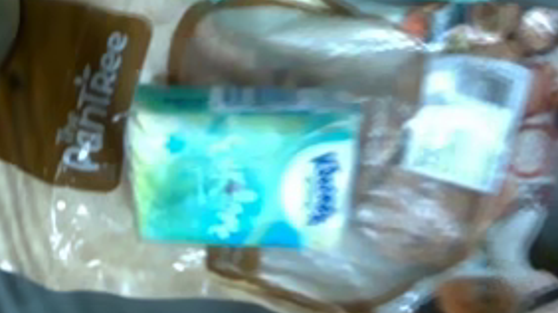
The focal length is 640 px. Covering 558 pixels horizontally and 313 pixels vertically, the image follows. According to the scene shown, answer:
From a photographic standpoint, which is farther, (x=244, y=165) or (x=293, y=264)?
(x=293, y=264)

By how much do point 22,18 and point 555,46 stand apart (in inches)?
8.26

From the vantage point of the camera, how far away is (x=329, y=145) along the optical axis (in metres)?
0.210

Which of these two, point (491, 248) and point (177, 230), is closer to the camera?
point (177, 230)

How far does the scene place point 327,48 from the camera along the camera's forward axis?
249 mm

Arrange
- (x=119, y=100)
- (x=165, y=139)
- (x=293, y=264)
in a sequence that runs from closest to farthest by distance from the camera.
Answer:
(x=165, y=139)
(x=119, y=100)
(x=293, y=264)

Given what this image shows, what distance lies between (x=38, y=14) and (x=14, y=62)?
0.021 m

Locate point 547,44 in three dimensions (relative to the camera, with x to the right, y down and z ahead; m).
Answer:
(0.105, -0.044, 0.259)

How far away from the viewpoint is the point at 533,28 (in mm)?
260

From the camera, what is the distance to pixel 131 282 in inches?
10.23

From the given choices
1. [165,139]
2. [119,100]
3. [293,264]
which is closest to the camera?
[165,139]

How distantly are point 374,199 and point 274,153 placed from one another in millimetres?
57

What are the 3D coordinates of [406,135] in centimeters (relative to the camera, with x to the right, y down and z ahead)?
(4.8, -0.8, 24.6)

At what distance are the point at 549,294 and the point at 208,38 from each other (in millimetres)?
166

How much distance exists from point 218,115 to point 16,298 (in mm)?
132

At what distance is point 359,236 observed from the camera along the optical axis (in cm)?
25.0

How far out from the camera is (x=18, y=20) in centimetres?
24.5

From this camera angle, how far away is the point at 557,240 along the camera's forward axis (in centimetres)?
28.1

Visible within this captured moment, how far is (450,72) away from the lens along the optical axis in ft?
0.812

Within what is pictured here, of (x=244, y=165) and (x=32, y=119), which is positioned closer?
(x=244, y=165)

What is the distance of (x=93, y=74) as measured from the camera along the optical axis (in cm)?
23.3

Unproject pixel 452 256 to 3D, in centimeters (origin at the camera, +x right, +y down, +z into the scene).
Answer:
(6.6, 3.8, 25.2)

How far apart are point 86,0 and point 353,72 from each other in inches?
4.12
